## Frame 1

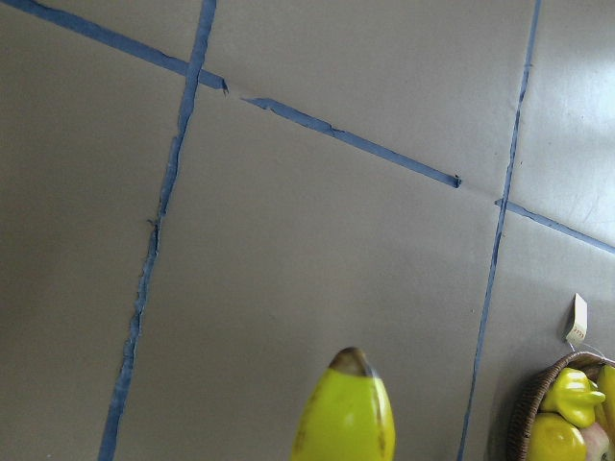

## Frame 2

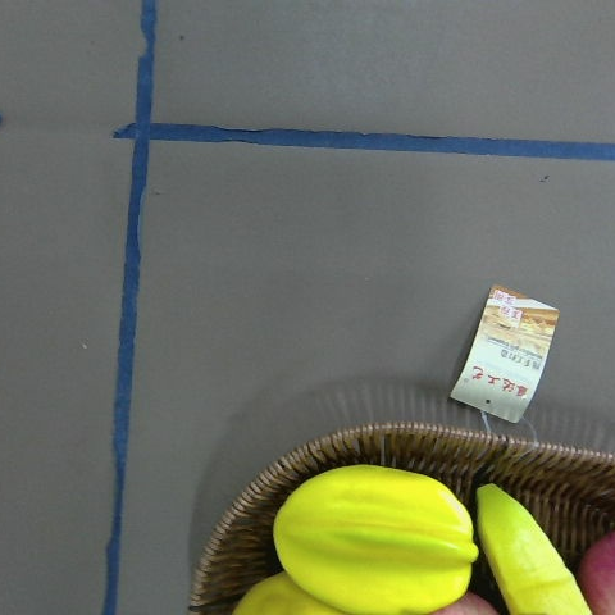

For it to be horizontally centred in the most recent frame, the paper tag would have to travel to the left.
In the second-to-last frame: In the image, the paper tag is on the right.
